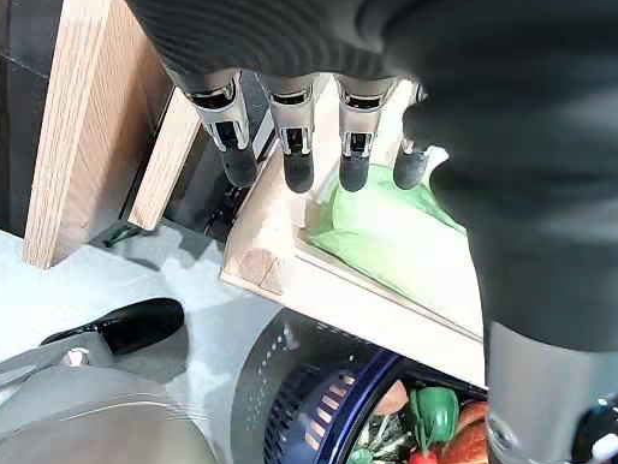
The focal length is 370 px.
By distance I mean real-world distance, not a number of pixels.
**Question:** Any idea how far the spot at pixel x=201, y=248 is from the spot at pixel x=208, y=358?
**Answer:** roughly 7.7 inches

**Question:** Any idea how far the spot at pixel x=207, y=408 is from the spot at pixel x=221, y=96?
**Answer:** roughly 25.6 inches

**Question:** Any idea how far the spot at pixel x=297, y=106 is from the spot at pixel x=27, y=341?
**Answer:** roughly 25.8 inches

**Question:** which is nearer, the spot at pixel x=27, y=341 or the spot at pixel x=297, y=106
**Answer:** the spot at pixel x=297, y=106

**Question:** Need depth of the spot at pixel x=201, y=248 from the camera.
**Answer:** roughly 26.5 inches

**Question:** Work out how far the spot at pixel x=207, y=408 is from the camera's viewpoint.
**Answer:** roughly 25.5 inches

